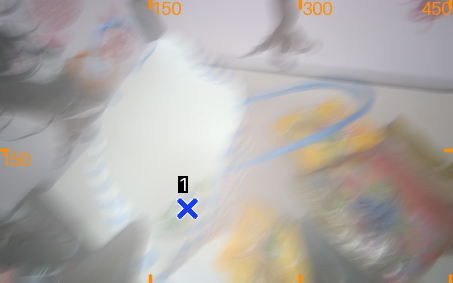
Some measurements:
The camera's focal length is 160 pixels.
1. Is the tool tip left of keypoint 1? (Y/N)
N
